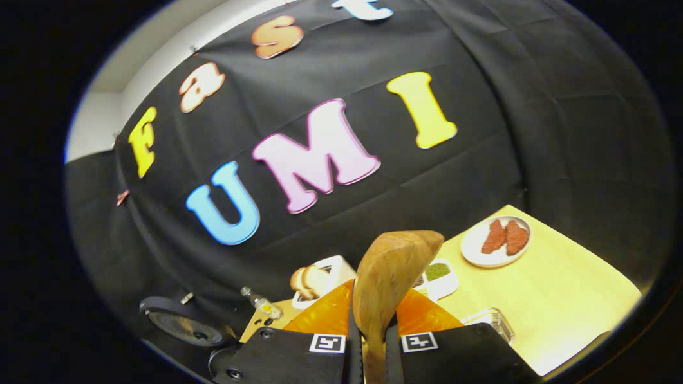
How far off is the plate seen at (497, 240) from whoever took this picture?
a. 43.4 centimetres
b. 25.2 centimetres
a
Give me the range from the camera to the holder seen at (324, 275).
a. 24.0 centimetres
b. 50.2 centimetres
b
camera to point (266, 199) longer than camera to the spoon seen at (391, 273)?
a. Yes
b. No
a
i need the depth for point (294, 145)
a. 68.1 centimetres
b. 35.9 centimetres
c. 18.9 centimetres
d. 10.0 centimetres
a
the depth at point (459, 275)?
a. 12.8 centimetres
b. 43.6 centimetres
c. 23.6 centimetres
b
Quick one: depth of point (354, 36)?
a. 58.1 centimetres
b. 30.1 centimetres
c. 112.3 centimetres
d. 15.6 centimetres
a
